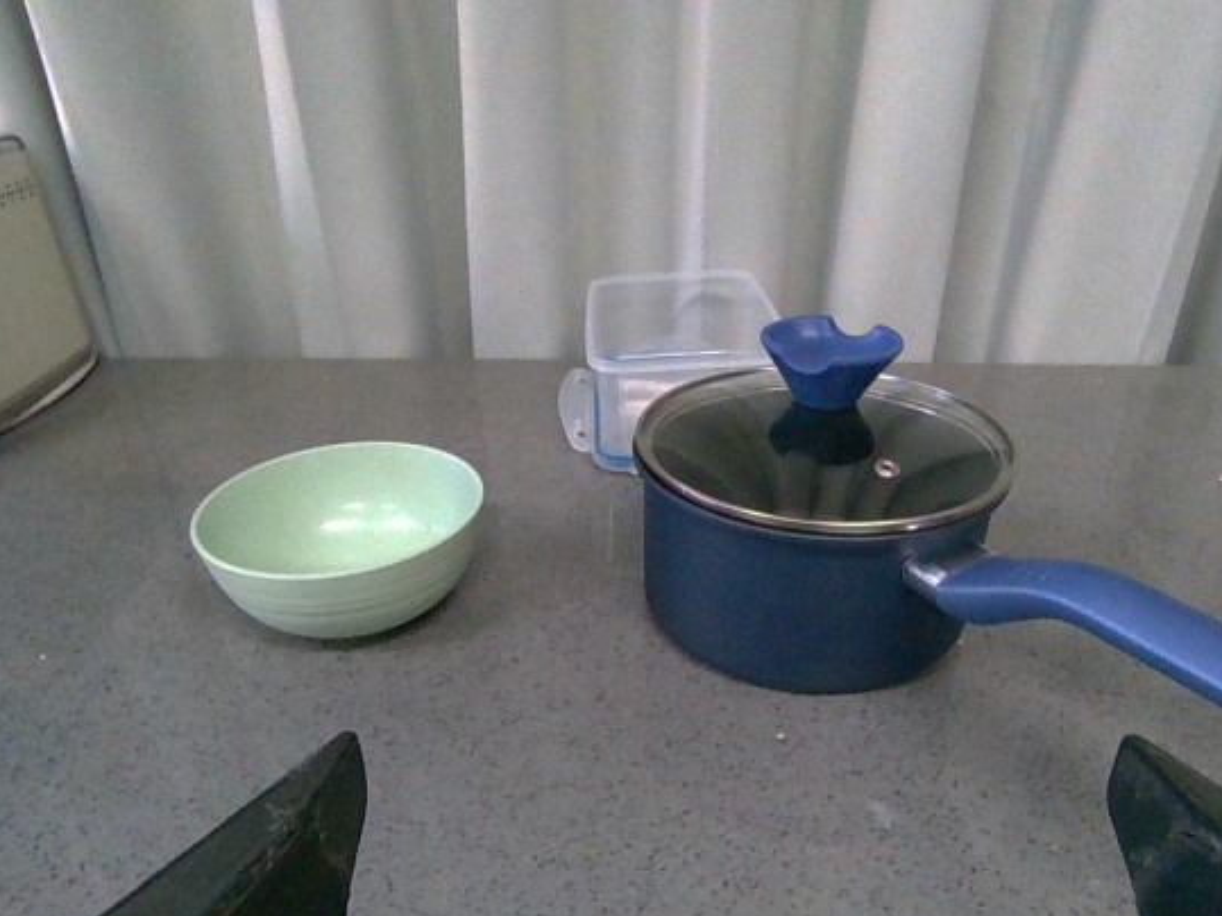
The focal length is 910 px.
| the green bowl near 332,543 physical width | 12.6 centimetres |
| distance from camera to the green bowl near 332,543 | 48.5 centimetres |
